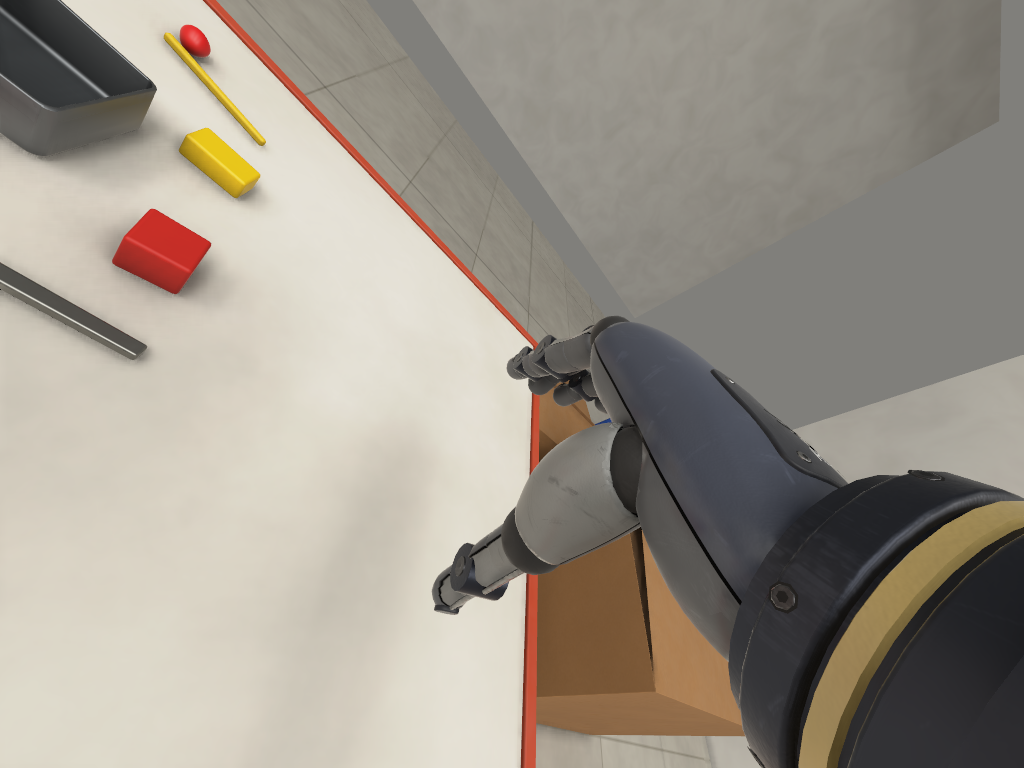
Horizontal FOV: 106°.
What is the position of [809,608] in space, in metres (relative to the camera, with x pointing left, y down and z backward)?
(-0.040, 0.030, -0.052)

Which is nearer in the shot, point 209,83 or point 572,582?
point 209,83

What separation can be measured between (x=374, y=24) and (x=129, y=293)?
400.7cm

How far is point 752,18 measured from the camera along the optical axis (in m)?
4.22

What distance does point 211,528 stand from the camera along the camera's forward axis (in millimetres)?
256

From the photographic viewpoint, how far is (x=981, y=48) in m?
4.28

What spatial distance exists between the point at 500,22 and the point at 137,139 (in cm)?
558.8

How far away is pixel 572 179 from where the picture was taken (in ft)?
17.88

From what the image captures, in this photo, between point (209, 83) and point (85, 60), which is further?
point (209, 83)

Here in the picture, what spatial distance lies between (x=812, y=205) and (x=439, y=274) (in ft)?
22.86

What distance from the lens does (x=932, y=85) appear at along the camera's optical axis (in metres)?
4.52

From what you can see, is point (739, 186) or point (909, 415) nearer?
point (909, 415)

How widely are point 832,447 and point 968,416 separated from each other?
705 mm

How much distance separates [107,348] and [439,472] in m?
0.29

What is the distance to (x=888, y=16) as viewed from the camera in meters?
4.15

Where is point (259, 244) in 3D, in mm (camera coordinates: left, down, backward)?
(248, -137, -381)

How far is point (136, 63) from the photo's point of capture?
0.36 metres

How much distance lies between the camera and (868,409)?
2.79 m

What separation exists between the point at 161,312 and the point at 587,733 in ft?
6.52

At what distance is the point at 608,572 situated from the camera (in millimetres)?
1035

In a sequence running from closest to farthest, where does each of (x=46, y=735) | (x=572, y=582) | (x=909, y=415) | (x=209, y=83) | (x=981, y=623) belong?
(x=981, y=623)
(x=46, y=735)
(x=209, y=83)
(x=572, y=582)
(x=909, y=415)

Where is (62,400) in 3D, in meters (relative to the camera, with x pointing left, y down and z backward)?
(0.263, 0.010, -0.227)

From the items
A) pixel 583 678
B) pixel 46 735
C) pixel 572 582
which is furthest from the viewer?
pixel 572 582
